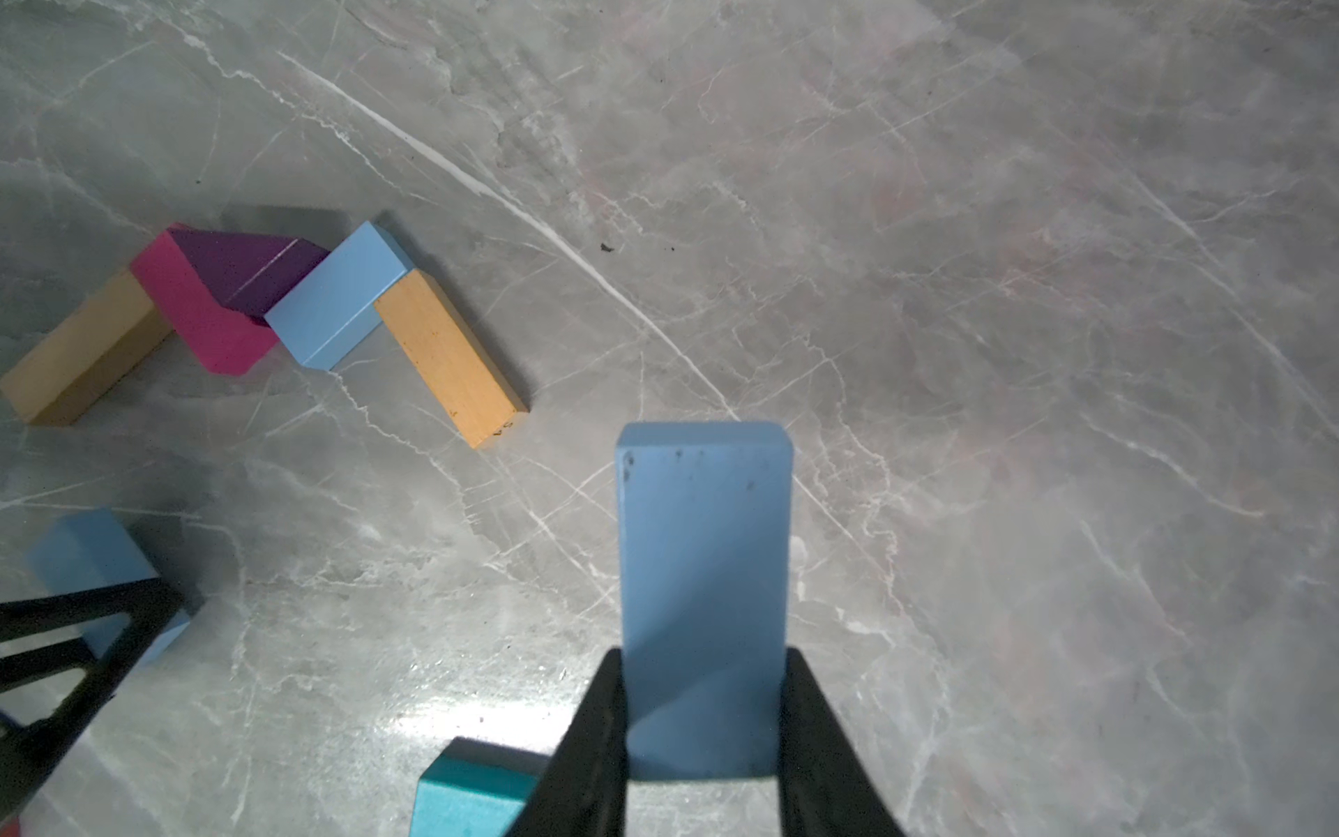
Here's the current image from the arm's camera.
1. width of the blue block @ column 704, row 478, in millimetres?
28 mm
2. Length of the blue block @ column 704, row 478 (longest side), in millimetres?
60 mm
